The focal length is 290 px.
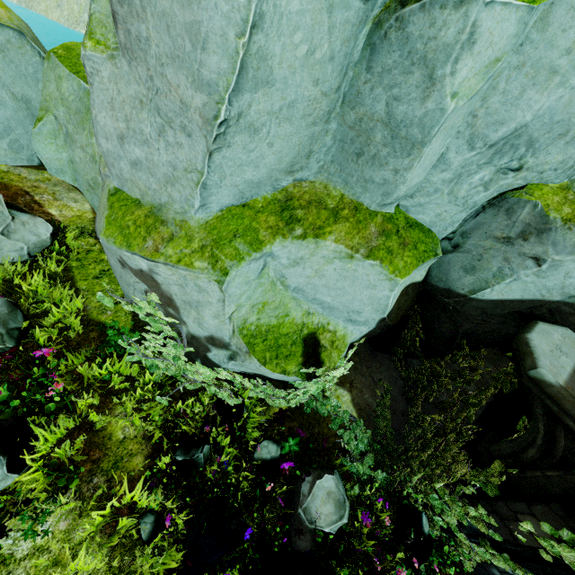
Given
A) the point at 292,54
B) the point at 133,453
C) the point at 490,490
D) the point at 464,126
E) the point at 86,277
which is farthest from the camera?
the point at 86,277

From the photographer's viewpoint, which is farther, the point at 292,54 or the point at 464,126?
the point at 464,126

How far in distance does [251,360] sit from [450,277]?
2962mm

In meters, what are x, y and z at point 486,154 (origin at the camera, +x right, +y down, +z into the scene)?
(2.12, -1.42, 3.06)

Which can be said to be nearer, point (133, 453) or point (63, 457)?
point (63, 457)

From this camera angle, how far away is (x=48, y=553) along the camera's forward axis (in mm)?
2963

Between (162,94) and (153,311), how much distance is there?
6.76ft

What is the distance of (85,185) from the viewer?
5.65m

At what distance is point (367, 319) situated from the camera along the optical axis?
13.6 feet

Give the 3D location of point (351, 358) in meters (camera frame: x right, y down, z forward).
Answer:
(1.36, 1.49, 6.08)

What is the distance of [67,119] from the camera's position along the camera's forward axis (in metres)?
5.24

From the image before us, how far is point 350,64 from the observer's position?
2635mm

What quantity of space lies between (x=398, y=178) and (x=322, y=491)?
13.4 ft

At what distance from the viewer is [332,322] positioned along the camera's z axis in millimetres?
4301

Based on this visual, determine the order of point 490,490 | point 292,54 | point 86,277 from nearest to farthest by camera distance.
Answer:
point 292,54 → point 490,490 → point 86,277

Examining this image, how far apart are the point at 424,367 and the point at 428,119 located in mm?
4392

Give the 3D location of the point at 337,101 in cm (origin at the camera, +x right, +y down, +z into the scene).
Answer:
(50, -186, 286)

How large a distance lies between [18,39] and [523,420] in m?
9.49

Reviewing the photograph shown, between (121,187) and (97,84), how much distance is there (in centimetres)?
120

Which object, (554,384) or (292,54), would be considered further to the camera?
(554,384)

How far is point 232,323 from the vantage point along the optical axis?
12.1 feet

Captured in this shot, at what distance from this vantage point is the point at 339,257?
11.3 ft

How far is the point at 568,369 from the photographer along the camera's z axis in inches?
103
